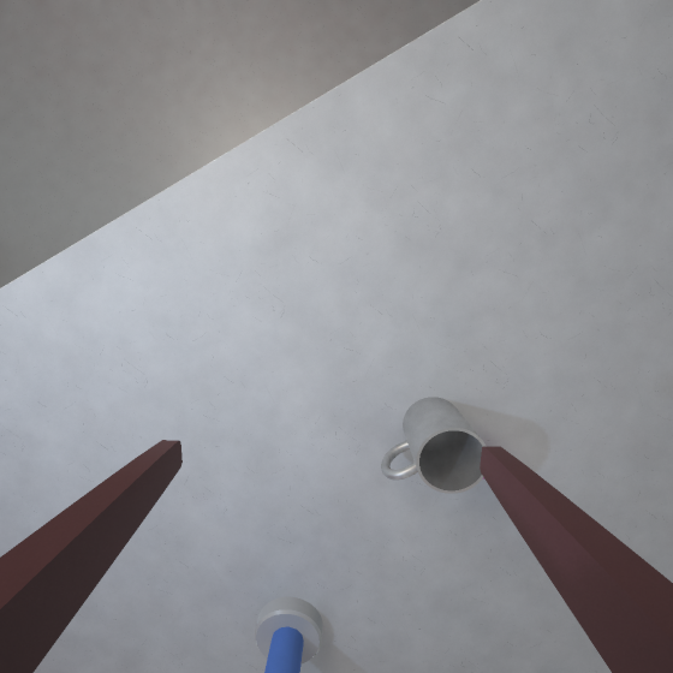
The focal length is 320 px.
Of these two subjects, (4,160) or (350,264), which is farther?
(4,160)

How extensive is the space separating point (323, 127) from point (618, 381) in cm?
42.5

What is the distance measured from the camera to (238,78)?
3.424 feet

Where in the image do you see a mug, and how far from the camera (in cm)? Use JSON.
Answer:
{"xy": [444, 452], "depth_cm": 37.6}

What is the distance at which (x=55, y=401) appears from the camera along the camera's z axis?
0.396m

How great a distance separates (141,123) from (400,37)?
883 millimetres

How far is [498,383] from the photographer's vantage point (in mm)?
371

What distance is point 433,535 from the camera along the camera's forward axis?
1.347 ft

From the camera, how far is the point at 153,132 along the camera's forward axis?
3.553 feet

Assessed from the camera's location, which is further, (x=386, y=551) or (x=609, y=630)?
(x=386, y=551)

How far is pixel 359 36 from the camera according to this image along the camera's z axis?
1.009m

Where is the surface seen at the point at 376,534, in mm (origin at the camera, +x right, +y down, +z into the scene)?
(52, 253, 413)

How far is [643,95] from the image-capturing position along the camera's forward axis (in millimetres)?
313

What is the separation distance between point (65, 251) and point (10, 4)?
1.384 metres

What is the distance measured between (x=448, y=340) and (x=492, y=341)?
0.048 m

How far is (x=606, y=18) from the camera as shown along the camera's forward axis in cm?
30.3

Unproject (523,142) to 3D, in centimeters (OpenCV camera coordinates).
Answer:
(18.8, -19.5, 32.5)

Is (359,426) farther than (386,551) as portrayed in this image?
No
